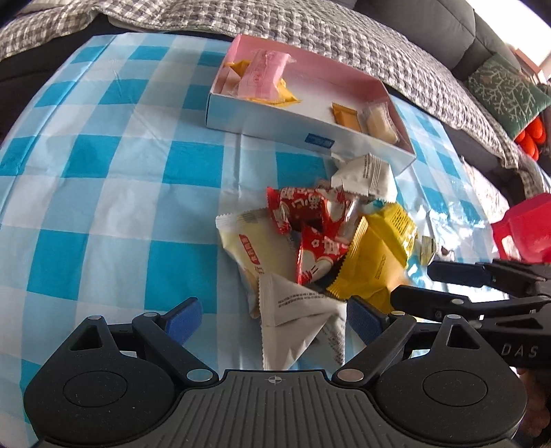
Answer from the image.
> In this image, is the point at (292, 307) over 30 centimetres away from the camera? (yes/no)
no
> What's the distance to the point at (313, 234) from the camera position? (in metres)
0.196 metres
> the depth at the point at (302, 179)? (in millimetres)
260 millimetres
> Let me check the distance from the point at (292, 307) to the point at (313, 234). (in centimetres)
6.2 centimetres
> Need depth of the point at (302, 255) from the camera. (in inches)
7.5 inches
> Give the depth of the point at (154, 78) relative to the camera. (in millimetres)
264 millimetres
